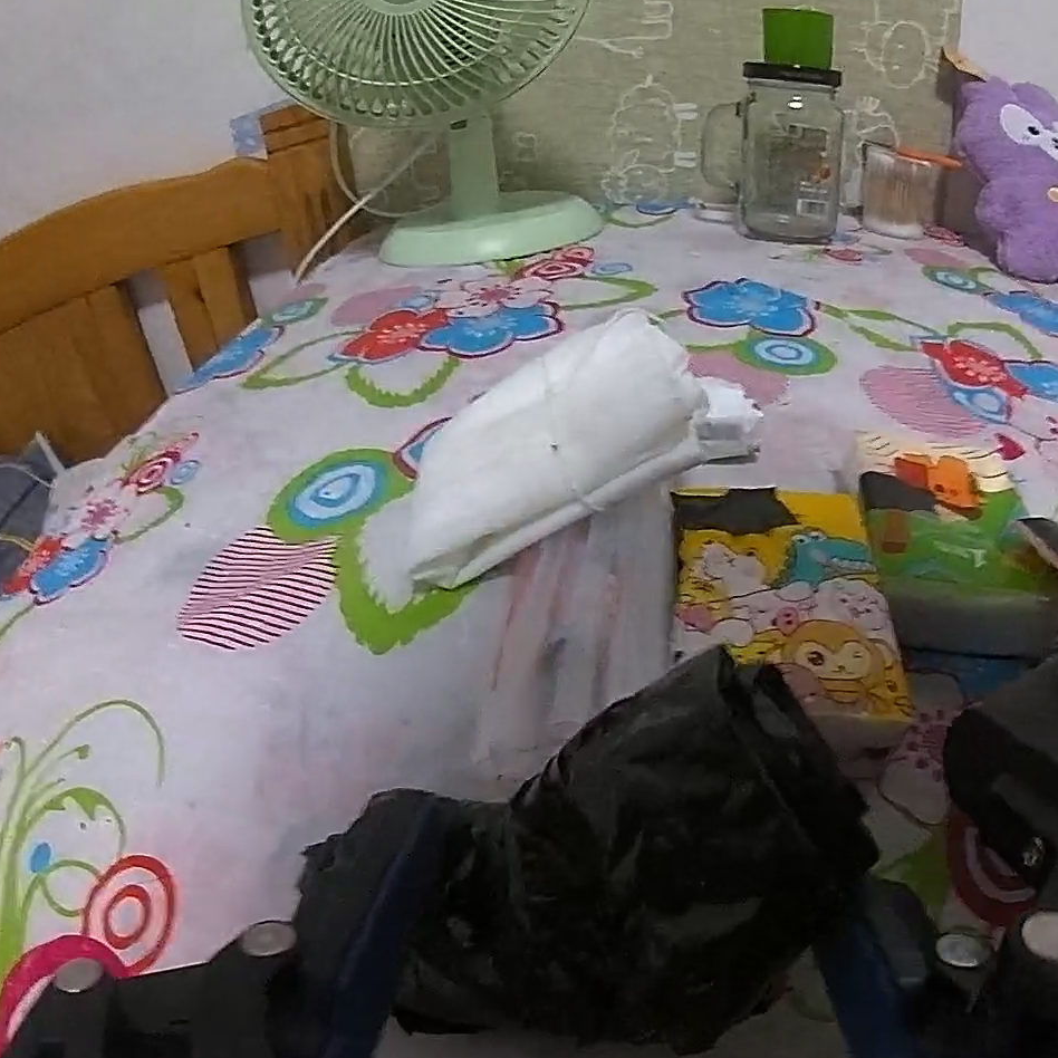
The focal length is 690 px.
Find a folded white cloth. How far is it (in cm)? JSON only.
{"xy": [570, 444], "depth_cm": 17.2}
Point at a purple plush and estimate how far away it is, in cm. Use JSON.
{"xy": [1039, 174], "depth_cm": 37.4}
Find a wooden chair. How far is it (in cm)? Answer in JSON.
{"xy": [79, 319], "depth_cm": 54.9}
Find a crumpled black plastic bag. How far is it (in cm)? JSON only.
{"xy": [636, 856], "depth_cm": 8.3}
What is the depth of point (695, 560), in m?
0.155
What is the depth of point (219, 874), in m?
0.129
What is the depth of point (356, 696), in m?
0.163
